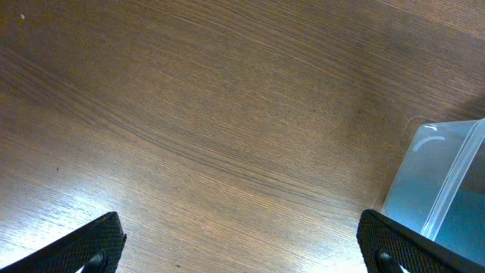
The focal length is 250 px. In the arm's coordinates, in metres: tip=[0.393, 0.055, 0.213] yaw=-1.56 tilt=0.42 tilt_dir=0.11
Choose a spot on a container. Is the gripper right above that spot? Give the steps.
Container: at (435, 200)
Going straight down, the gripper lands at: (248, 155)
Offset right in the image ≈ 0.161 m
Offset up in the image ≈ -0.023 m
Image right, in the arm's axes = (cos(yaw), sin(yaw)) = (cos(-1.56), sin(-1.56)) = (0.011, -1.000)
Image up, in the arm's axes = (-sin(yaw), cos(yaw)) = (1.000, 0.011)
Move = offset right × image right + offset up × image up = 0.161 × (0.011, -1.000) + (-0.023) × (1.000, 0.011) = (-0.021, -0.161) m
Target = tip + move = (0.393, 0.055) + (-0.021, -0.161) = (0.372, -0.106) m
Distance to move = √((-0.021)² + (-0.161)²) = 0.162 m
Lined up (within 0.02 m)? 0.162 ≥ 0.02, so no
